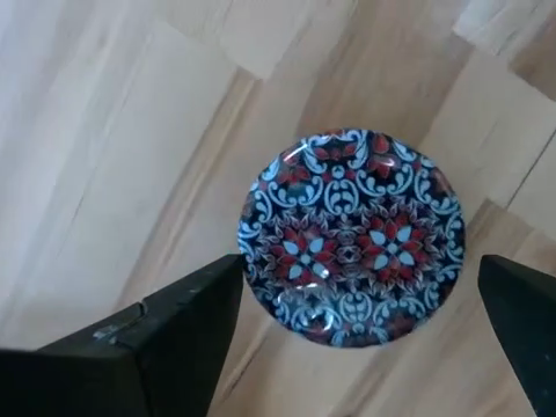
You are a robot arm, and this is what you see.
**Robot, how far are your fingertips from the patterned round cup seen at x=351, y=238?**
Roughly 0.013 m.

